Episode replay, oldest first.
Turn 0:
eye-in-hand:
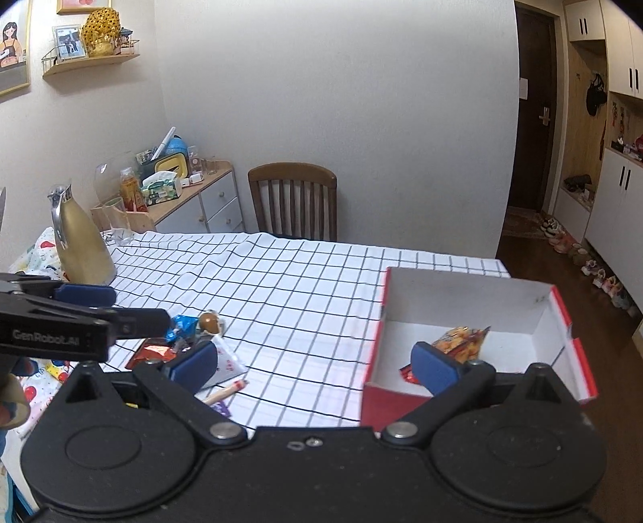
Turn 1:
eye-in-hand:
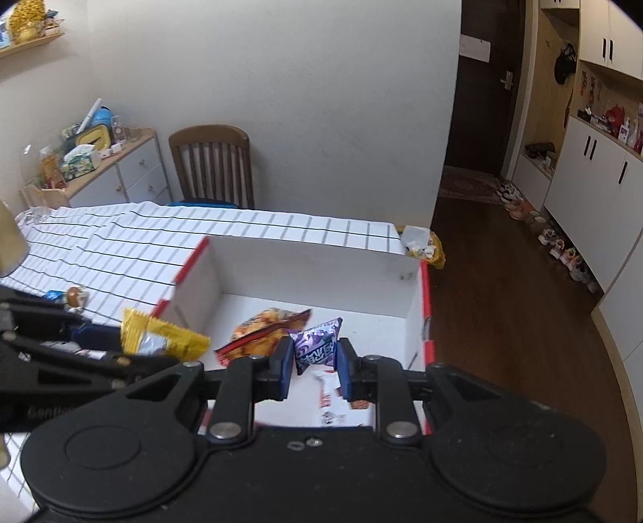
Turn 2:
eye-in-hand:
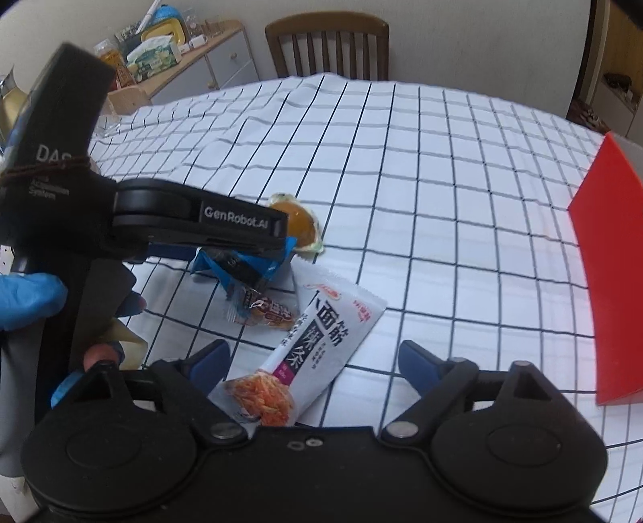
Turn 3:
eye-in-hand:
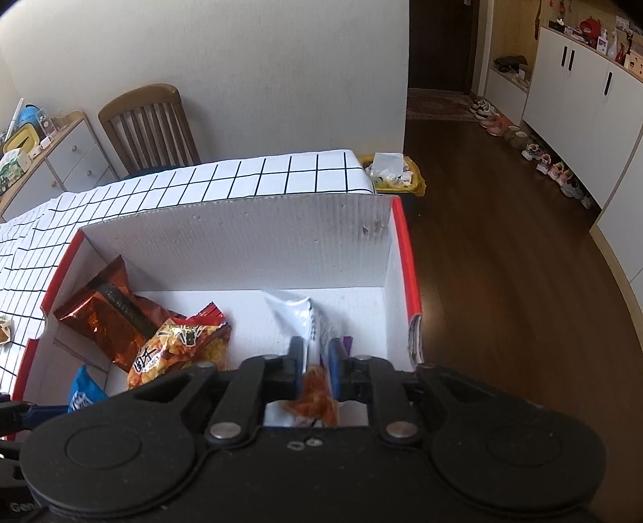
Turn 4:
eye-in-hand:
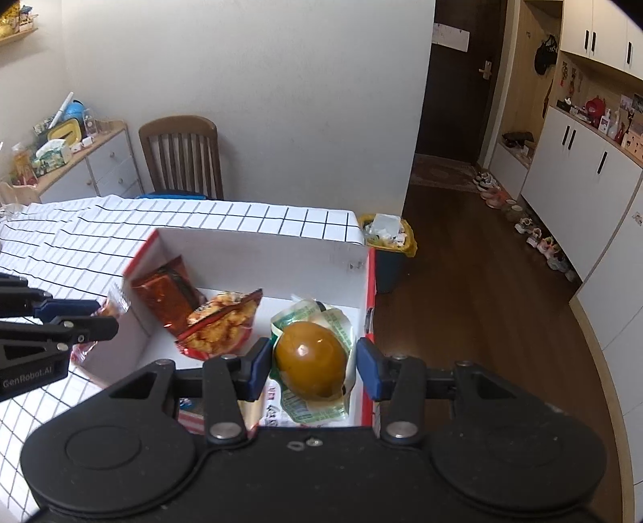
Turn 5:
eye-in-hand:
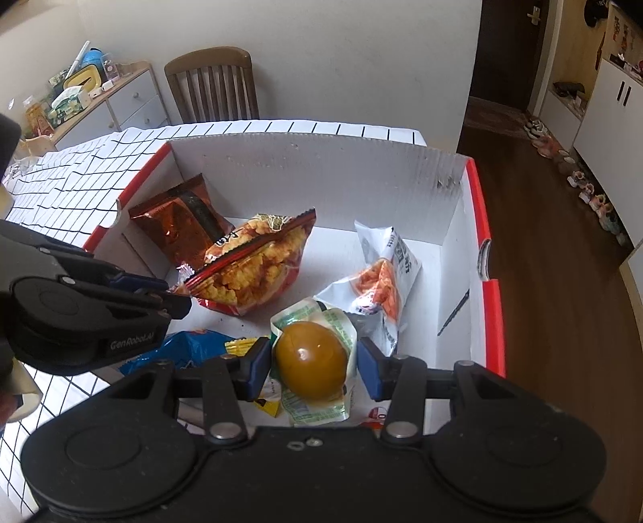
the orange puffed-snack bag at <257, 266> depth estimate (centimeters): 20.2
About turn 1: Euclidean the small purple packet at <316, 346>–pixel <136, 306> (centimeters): 40.2
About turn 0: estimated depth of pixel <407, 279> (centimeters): 42.3
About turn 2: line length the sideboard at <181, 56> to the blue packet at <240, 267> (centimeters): 83.6
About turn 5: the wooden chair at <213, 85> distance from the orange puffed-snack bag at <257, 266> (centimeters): 112.4
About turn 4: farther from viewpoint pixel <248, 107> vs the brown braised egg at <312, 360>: pixel <248, 107>
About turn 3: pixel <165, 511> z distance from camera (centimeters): 3.2
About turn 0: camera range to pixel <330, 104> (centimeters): 107.3
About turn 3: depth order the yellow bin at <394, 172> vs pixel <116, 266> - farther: yellow bin at <394, 172>
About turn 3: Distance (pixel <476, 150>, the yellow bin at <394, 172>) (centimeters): 107.5
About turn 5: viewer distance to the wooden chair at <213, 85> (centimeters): 96.3
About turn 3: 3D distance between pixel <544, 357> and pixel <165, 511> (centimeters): 126.3
